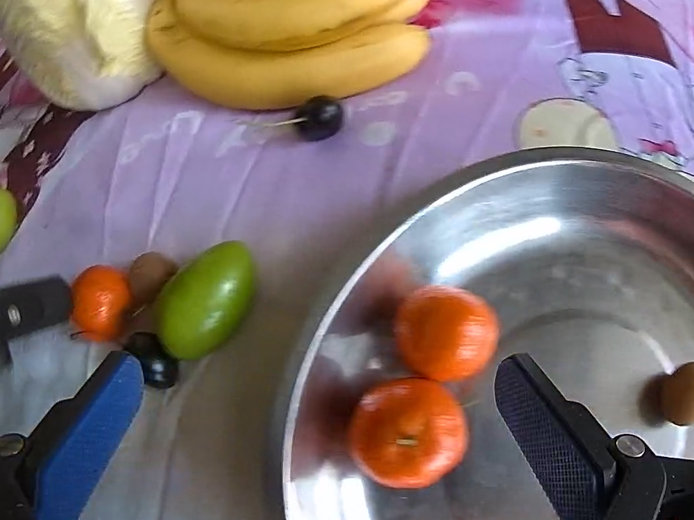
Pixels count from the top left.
Query: To keep a napkin apart from the steel bowl at (613,271), which side of the photo, right or left, should it be placed on?
Result: Left
Query: Is the green fruit at (201,305) less or more of a hazard to an arm working on the left side of the view than to one on the right?
Result: More
Query: Which side should I shove the green fruit at (201,305) from, right or left, so it slides out of the frame across the more distant side edge?
Result: Left
Query: If you counted objects on each side of the photo's vertical midline, which side's count, left or right, would include the steel bowl at (613,271)?
Result: Right
